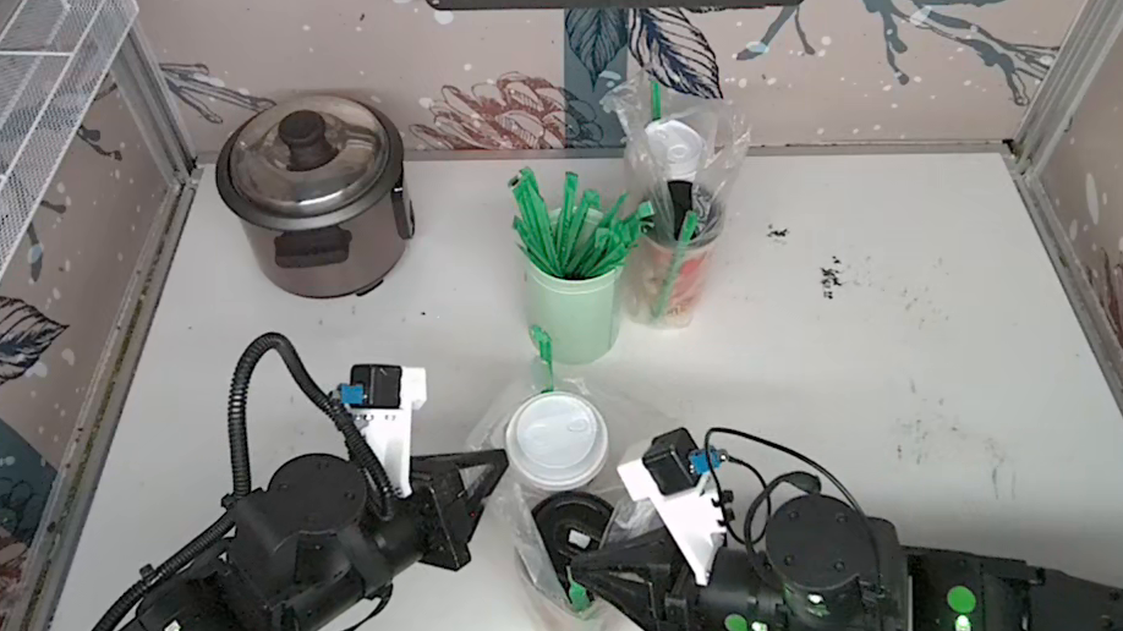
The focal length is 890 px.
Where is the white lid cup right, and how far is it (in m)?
(679, 144), 0.996 m
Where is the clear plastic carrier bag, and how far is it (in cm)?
(684, 148), 99.2 cm
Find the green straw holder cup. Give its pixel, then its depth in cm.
(585, 309), 96.4 cm
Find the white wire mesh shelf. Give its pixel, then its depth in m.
(54, 28), 0.931 m
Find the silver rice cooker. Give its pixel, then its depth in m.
(321, 197), 0.939 m
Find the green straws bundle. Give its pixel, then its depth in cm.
(579, 237), 98.0 cm
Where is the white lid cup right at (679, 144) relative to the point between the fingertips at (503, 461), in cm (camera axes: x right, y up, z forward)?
17.9, 27.9, 29.0
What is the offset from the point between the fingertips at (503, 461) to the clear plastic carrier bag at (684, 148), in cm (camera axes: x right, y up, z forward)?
18.4, 27.5, 28.6
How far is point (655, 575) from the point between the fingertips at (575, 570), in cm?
7.7
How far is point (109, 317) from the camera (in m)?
1.138
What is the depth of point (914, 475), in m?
0.939
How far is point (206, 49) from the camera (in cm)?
115.7
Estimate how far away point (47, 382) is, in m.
0.982
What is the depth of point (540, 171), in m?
0.945
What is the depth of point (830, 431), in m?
0.963
